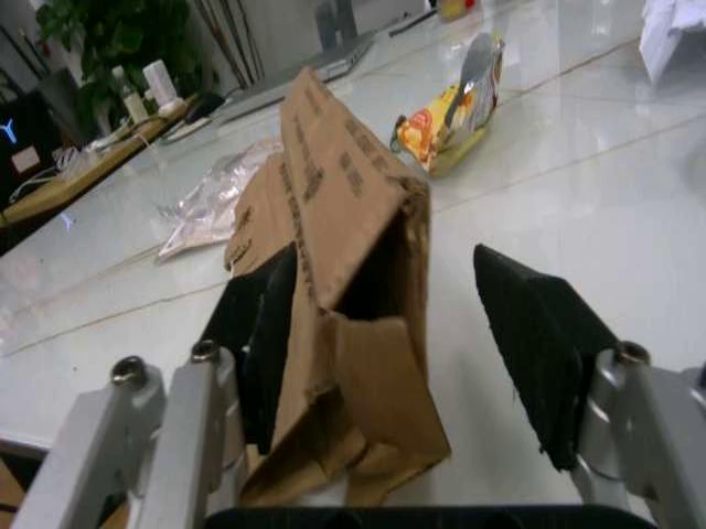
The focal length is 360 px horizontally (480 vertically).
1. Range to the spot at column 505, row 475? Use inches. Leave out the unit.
4.5
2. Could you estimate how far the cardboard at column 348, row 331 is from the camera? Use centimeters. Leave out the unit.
9.6
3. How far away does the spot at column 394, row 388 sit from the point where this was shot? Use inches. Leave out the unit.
4.0
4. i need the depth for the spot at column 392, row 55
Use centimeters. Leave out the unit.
56.7
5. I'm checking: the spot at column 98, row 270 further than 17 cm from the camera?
Yes.
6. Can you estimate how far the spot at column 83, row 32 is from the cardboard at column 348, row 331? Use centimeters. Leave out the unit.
297.4
